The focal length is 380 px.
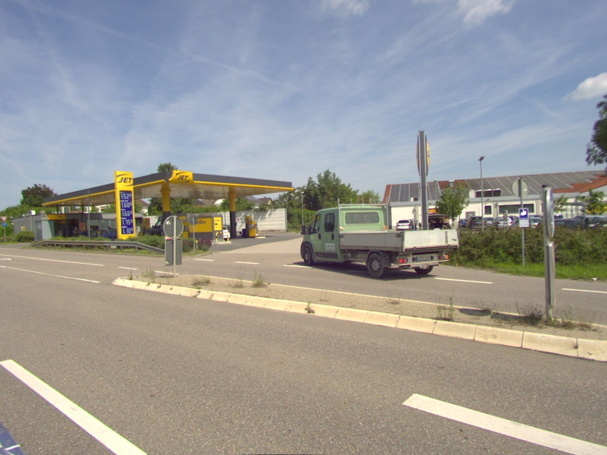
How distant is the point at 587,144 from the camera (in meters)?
16.3

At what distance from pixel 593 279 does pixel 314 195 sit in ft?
193

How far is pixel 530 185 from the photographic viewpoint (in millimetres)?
13143

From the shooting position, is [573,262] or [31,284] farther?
[573,262]

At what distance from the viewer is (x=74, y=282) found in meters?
11.1

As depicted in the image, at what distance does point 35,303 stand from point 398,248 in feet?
28.6

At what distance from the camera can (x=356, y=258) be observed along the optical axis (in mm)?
12412

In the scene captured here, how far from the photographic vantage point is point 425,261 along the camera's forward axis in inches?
408

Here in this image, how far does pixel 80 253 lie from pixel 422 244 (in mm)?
26652

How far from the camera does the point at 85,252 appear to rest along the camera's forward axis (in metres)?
27.6

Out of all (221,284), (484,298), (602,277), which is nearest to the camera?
(484,298)

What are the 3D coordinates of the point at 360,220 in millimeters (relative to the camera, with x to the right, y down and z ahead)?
(1877, -217, 12564)

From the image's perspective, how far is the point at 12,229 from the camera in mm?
52374

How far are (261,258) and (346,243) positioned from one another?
25.4 feet

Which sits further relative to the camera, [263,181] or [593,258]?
[263,181]

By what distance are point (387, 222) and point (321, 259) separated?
2626 mm

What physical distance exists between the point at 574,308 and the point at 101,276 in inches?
517

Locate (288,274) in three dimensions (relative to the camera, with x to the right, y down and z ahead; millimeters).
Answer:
(-488, 1494, 12420)

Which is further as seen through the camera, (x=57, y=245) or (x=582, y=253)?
(x=57, y=245)

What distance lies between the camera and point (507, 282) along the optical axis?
10.3 meters

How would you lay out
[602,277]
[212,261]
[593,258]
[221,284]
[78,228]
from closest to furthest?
[221,284] → [602,277] → [593,258] → [212,261] → [78,228]

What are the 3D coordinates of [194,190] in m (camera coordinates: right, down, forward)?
(-10.74, -3.47, 36.44)

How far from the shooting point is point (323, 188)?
67761mm
